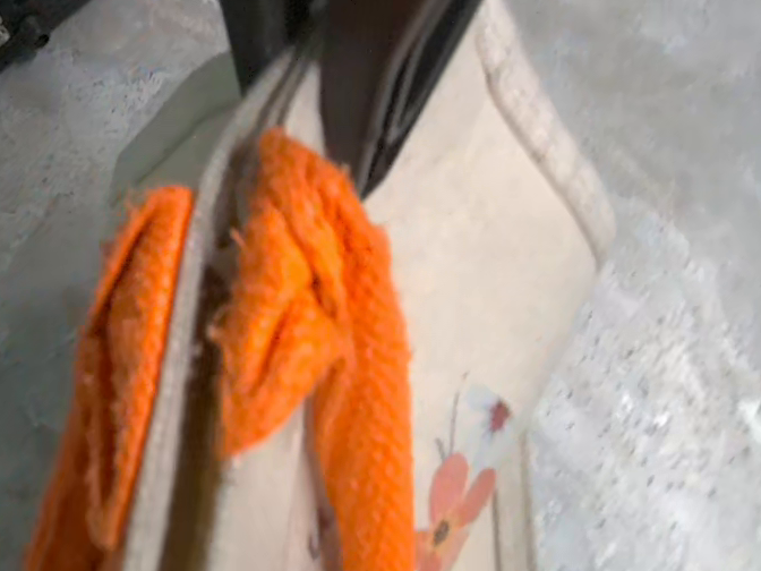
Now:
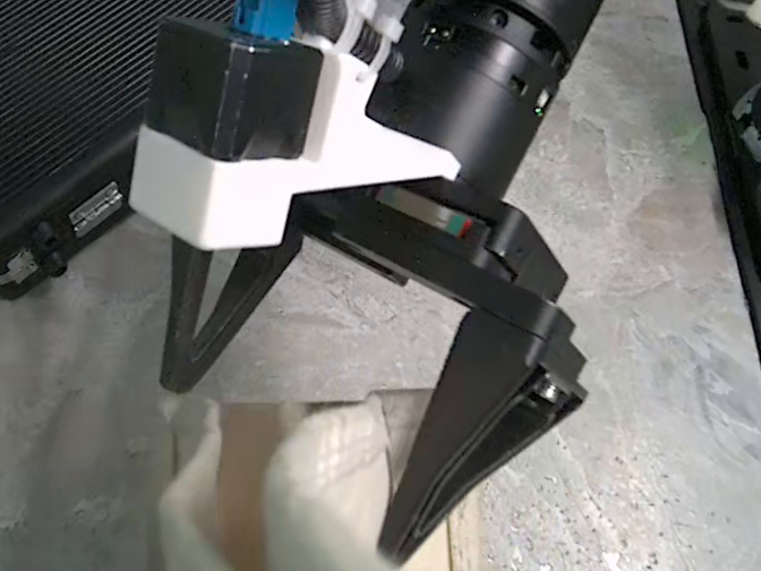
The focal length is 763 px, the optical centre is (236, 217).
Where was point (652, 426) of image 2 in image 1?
out of view
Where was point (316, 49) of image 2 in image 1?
moved
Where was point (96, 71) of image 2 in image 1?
out of view
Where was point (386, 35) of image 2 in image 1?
out of view
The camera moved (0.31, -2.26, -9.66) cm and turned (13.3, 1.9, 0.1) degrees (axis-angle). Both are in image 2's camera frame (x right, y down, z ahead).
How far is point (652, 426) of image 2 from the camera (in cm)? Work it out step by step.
Match in image 1: out of view, so can't triangulate
Depth by eye: about 39.1 cm
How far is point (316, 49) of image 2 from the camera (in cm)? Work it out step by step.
Match in image 1: it moved, so can't triangulate
Depth by eye: about 17.6 cm
